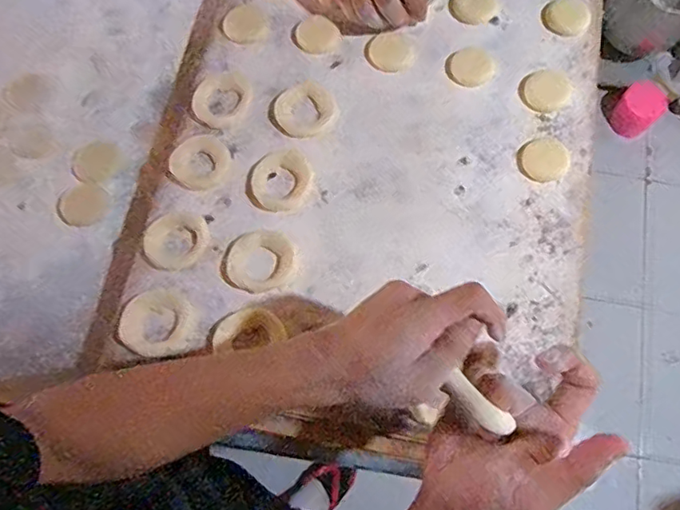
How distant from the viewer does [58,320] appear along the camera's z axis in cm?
56.1

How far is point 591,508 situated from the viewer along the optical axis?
132.8cm

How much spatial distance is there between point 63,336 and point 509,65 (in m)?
0.547

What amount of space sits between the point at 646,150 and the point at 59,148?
1.659 meters

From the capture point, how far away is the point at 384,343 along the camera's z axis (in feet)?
1.128

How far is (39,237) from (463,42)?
1.667ft

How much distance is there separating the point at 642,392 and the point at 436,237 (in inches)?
48.49

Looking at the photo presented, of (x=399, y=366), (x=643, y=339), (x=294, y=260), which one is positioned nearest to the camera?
(x=399, y=366)

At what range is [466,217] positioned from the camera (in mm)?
525

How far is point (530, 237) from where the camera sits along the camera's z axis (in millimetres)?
513

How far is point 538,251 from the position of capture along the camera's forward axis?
1.666ft

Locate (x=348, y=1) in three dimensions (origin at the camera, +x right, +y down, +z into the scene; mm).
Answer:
(10, -272, 572)

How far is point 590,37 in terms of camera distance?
58.6cm

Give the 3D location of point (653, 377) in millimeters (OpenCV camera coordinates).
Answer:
(879, 344, 1425)

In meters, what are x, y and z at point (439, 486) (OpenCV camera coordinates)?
(0.065, 0.151, 0.343)

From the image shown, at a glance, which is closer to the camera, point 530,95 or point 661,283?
point 530,95

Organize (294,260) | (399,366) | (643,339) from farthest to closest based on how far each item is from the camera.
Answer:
(643,339) > (294,260) > (399,366)

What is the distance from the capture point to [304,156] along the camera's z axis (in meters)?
0.549

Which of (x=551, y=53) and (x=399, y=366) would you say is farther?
(x=551, y=53)

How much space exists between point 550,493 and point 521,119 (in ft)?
1.274

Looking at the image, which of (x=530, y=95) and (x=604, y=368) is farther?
(x=604, y=368)

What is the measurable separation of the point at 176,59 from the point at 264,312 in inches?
13.80

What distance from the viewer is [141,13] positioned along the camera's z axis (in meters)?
0.691
